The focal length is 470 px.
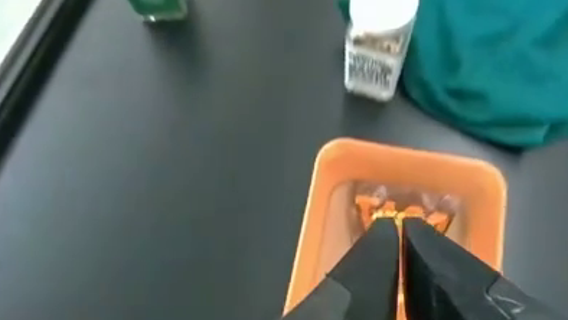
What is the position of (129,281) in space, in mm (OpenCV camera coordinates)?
(-113, 90, 368)

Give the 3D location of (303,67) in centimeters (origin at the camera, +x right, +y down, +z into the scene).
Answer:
(1.8, -8.2, 41.3)

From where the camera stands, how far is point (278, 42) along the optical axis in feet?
1.392

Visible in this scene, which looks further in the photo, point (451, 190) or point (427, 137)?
point (427, 137)

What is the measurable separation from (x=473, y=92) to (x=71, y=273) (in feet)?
1.112

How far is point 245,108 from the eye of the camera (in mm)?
405

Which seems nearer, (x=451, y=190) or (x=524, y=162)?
(x=451, y=190)

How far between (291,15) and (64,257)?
10.78 inches

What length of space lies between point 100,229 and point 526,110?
0.346 m

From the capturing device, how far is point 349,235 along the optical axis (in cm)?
33.9

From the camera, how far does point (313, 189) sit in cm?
31.2

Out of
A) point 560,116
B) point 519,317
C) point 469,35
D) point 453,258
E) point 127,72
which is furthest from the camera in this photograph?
point 127,72

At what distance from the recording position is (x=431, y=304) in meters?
0.075

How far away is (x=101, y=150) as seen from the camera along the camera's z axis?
408 mm

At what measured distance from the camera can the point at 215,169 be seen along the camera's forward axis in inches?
15.34

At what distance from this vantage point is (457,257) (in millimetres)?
78

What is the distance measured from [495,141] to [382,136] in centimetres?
9.4
